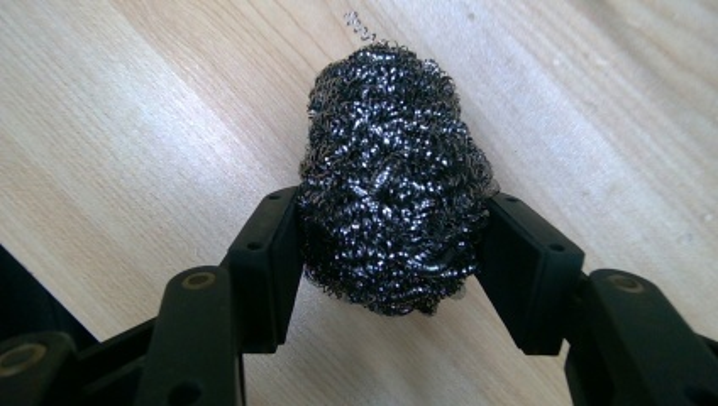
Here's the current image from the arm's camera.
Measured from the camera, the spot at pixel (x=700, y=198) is 12.4 cm away.
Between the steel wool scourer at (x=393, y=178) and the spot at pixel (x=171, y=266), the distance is 9.7 cm.
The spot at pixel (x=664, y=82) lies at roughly 12.1 cm from the camera.
